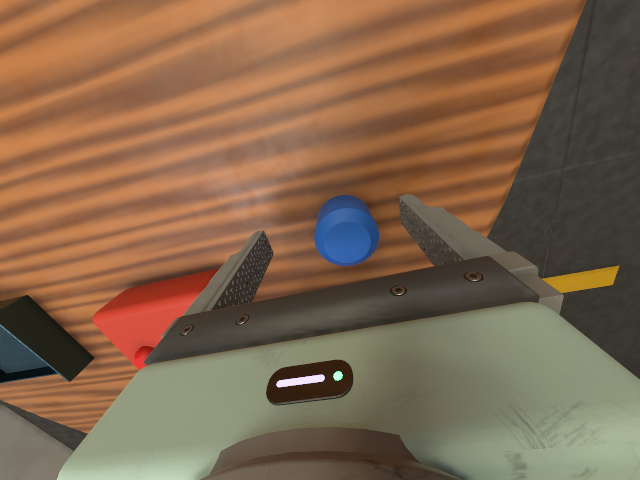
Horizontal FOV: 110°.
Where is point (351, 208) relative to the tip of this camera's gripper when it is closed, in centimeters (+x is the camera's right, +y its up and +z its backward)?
(1.6, 1.5, 0.3)

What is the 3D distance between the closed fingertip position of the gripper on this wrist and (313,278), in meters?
0.10

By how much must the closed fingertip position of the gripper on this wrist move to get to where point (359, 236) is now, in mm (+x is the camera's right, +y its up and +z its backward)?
(23, -8, 0)

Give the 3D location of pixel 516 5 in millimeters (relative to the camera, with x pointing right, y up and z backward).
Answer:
(135, 161, -154)

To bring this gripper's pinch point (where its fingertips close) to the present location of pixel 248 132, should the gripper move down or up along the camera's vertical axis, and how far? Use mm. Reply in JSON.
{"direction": "up", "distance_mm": 84}

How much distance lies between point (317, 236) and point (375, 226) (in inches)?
1.95

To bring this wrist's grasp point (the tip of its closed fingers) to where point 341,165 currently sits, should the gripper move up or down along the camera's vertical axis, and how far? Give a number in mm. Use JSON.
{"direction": "up", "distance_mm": 58}

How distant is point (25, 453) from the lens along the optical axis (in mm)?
2041

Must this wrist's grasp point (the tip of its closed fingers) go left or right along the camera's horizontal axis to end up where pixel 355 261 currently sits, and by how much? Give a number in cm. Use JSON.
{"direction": "right", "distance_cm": 2.1}

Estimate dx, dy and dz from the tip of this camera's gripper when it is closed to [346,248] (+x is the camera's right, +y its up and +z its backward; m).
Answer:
(0.013, -0.018, -0.005)

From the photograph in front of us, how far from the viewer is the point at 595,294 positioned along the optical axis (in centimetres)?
118.1

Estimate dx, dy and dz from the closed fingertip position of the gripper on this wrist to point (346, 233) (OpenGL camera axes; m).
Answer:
(0.012, -0.005, 0.001)

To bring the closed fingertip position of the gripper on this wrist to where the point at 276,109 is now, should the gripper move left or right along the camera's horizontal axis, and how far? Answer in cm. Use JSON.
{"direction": "left", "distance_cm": 4.6}

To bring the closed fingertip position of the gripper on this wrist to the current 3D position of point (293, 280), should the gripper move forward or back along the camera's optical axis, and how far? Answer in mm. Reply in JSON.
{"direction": "forward", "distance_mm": 82}

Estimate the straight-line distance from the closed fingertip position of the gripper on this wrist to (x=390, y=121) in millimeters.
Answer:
102

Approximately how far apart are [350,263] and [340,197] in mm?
63

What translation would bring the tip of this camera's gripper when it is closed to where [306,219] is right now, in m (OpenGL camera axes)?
(-0.024, 0.011, -0.046)

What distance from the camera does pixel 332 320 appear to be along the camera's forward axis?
6.3 cm

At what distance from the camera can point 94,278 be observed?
0.28m

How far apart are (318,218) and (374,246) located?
5.6 centimetres
